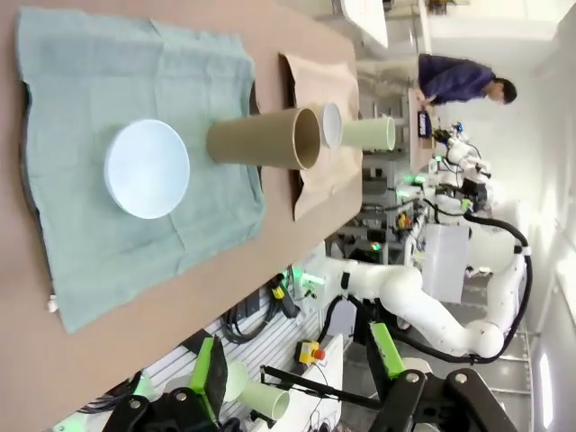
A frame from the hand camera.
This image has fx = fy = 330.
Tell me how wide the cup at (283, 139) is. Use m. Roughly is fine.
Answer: about 0.07 m
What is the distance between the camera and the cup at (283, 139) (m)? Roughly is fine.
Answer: about 0.43 m
